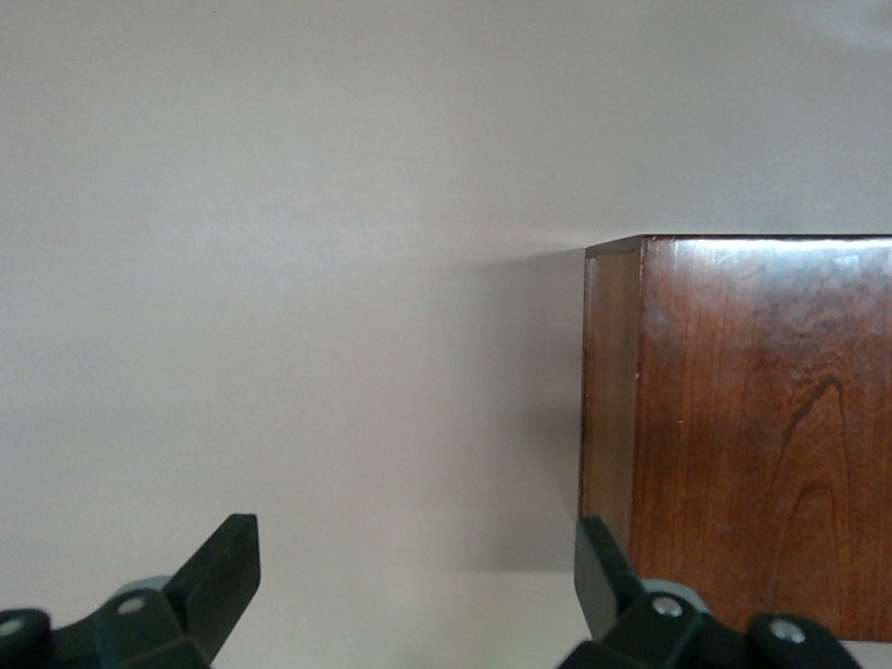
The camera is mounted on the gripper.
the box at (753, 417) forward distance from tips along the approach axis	0.274 m
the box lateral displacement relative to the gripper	right: 0.258 m
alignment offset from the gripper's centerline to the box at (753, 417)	right: 0.258 m, down: 0.025 m
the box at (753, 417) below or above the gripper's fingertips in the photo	above
